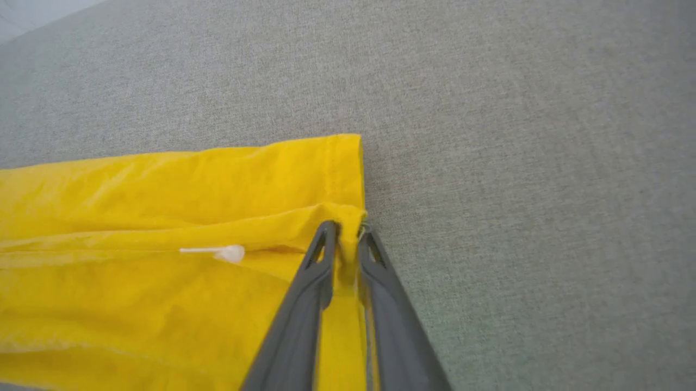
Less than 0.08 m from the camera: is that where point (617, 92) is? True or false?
False
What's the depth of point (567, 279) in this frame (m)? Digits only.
0.119
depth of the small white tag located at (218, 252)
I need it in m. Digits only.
0.126
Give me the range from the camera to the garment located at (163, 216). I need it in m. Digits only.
0.137
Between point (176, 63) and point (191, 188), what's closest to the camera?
point (191, 188)
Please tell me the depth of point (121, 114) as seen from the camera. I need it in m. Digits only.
0.185
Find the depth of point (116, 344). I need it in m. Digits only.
0.125
